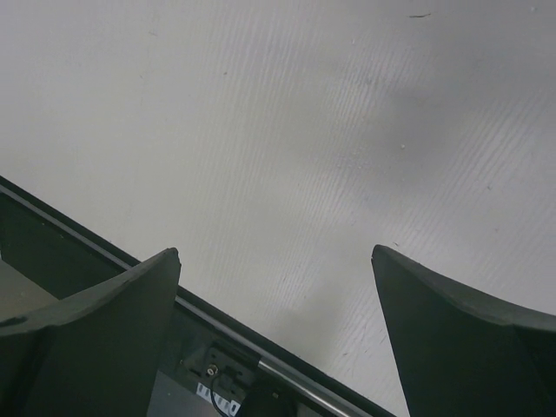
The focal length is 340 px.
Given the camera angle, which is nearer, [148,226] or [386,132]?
[386,132]

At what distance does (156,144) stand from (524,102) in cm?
32.3

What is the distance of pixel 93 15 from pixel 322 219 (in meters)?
0.304

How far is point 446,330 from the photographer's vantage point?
3.32 inches

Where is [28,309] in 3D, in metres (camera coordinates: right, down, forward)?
(-0.445, 0.180, 0.605)

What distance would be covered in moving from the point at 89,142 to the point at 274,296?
282 millimetres

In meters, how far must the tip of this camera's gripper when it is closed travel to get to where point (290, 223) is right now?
0.176

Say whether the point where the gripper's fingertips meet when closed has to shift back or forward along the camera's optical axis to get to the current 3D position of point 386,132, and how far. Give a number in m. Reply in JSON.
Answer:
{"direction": "forward", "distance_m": 0.112}

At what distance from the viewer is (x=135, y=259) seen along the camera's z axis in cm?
44.1

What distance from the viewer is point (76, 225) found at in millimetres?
466

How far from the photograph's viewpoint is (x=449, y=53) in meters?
0.229

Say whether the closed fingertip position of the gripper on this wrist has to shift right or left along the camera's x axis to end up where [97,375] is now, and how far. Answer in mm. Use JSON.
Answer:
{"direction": "left", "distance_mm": 42}

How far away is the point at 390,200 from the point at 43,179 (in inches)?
17.73

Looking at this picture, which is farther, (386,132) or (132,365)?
(386,132)

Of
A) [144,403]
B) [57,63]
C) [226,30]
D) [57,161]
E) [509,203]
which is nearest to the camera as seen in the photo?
[144,403]

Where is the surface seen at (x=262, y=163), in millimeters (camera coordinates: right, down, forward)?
(-12, -44, 315)

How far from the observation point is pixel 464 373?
3.00 inches

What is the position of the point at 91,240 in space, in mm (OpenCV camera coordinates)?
(-253, 41, 464)

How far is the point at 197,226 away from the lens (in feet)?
1.229

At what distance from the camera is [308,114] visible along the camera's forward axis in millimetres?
281

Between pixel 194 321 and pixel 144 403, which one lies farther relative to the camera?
pixel 194 321

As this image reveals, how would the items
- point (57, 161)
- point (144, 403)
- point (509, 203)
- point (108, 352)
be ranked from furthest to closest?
point (57, 161) > point (509, 203) > point (144, 403) > point (108, 352)

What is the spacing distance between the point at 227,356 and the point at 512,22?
432mm

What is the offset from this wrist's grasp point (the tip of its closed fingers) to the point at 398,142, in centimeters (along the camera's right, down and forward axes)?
(9.7, -7.1, 11.1)

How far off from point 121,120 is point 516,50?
358 mm

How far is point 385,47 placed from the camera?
0.243 meters

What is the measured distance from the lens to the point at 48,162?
44.2 centimetres
